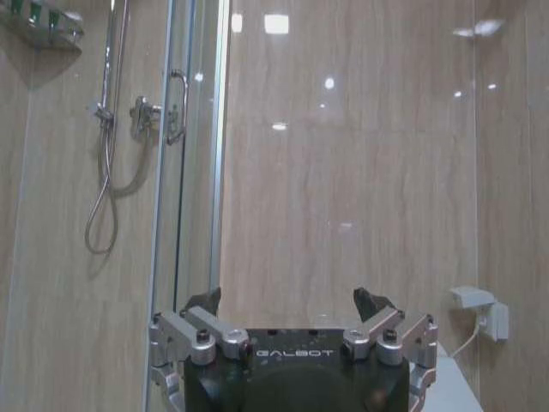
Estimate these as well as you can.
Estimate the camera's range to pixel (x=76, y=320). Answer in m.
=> About 1.057 m from the camera.
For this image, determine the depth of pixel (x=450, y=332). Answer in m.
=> Approximately 1.010 m.
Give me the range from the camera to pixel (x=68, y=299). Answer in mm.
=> About 1064 mm from the camera.
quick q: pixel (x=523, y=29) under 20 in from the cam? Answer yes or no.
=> no
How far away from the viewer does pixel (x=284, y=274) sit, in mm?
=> Pixel (x=284, y=274) sits about 1072 mm away.
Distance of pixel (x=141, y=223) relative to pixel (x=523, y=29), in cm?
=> Close to 143.9 cm.
